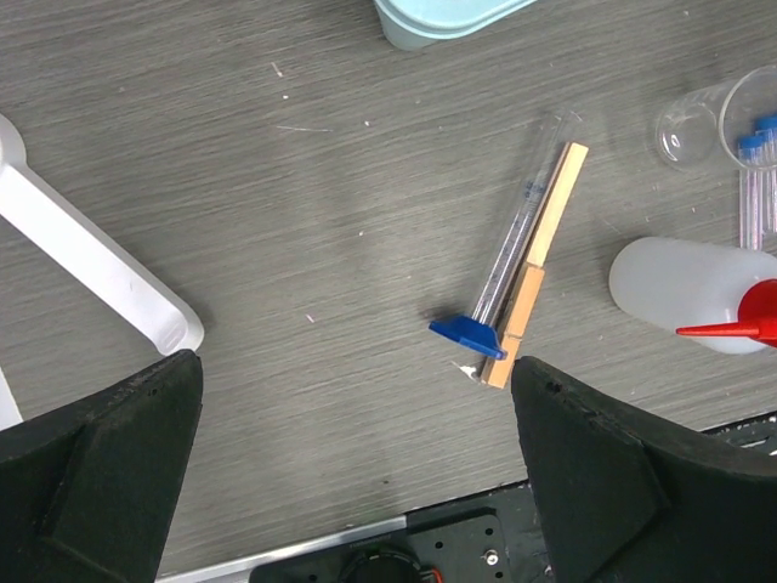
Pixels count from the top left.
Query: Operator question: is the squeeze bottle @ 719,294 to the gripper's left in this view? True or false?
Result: False
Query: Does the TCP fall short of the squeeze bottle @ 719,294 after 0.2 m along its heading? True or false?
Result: False
